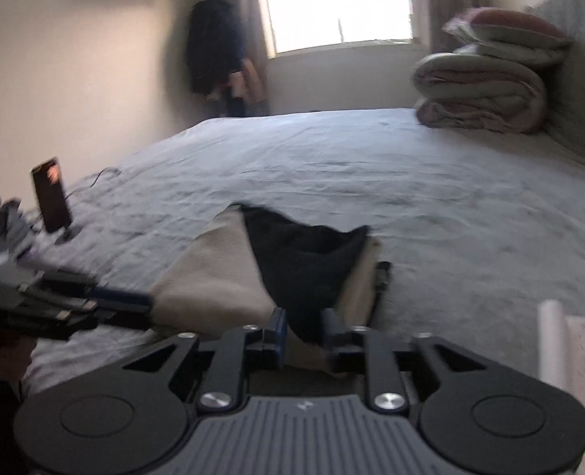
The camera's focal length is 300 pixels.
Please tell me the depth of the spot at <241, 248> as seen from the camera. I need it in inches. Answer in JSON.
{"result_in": 8.5}
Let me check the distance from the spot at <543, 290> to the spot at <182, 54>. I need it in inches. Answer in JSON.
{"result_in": 112.8}
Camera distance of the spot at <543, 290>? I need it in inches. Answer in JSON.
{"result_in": 7.0}
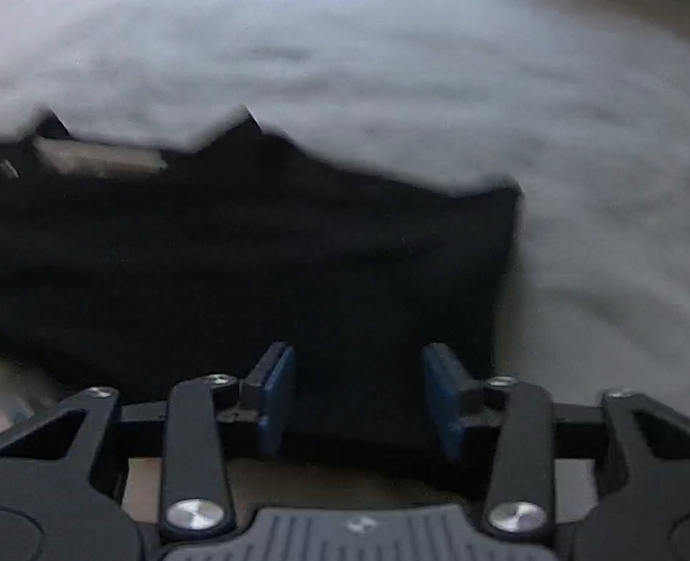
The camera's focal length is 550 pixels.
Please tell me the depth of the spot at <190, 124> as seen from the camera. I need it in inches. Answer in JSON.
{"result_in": 13.1}
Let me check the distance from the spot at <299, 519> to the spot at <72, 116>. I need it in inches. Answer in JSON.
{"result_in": 15.2}
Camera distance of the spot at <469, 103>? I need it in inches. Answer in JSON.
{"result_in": 13.1}
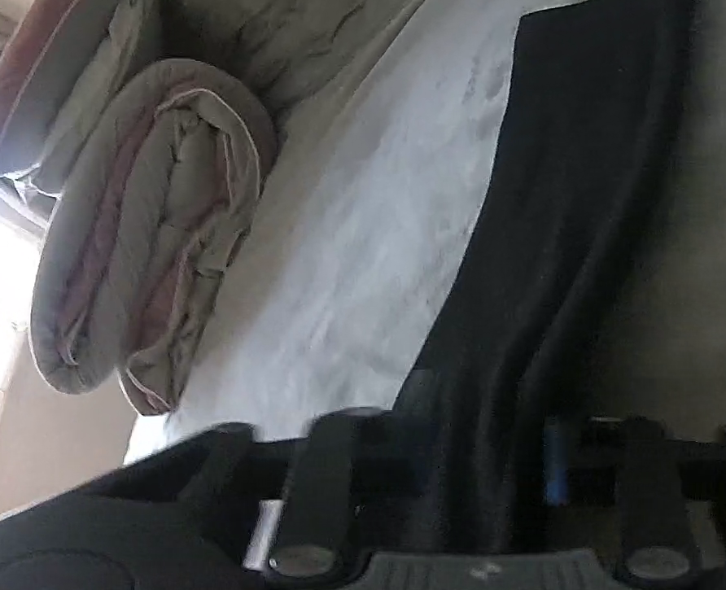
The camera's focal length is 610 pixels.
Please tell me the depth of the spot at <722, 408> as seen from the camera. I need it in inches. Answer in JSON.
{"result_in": 4.5}
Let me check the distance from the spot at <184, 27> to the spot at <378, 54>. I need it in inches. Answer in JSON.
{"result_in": 20.1}
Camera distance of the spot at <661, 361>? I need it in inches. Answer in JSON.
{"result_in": 5.3}
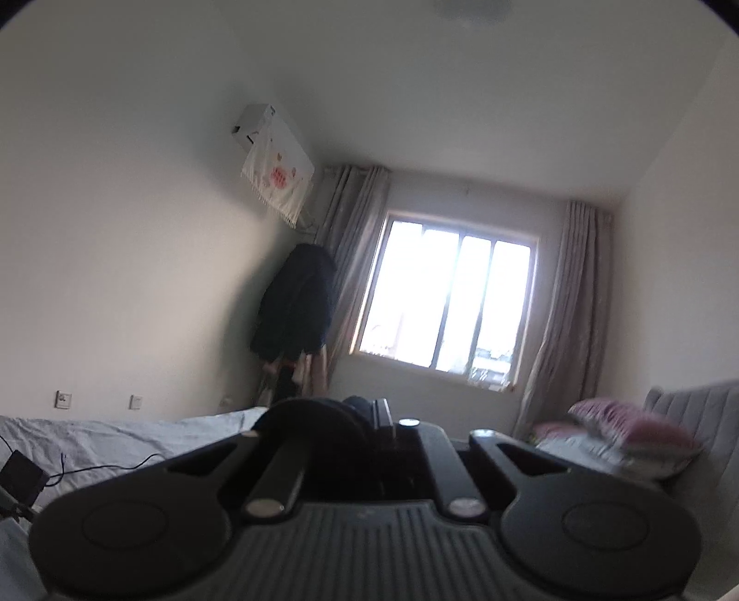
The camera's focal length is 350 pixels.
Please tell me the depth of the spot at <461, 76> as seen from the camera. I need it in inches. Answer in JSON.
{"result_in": 62.3}
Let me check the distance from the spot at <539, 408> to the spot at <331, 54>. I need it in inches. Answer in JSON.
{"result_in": 106.5}
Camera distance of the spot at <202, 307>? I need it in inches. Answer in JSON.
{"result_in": 78.5}
